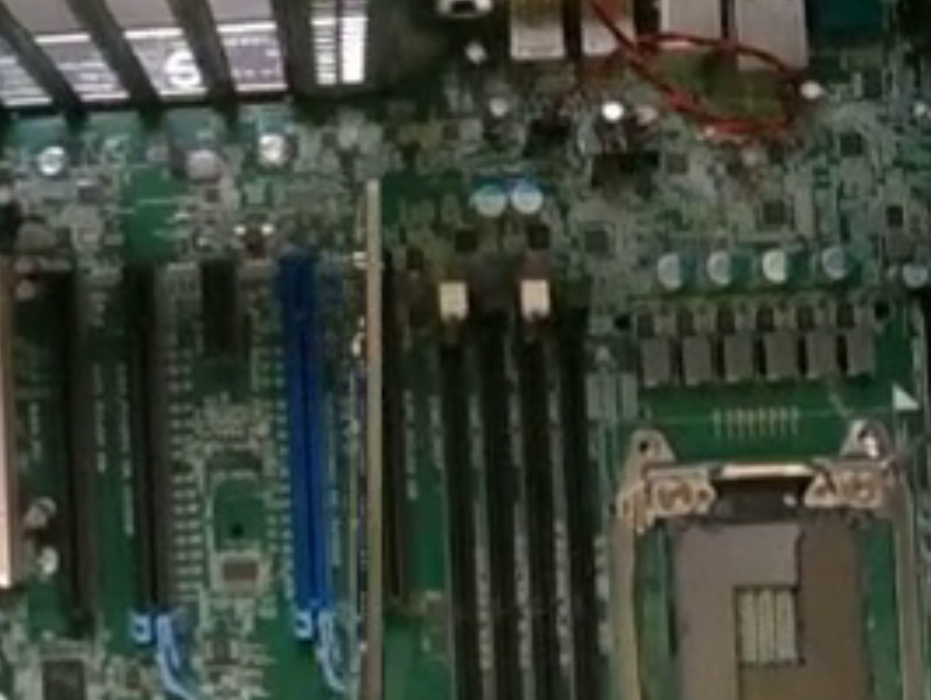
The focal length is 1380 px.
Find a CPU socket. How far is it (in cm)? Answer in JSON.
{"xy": [775, 593], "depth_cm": 35.4}
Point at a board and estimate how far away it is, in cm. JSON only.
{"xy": [547, 169], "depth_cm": 36.0}
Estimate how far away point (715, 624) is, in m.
0.353
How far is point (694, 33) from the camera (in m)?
0.330
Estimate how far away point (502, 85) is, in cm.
36.1
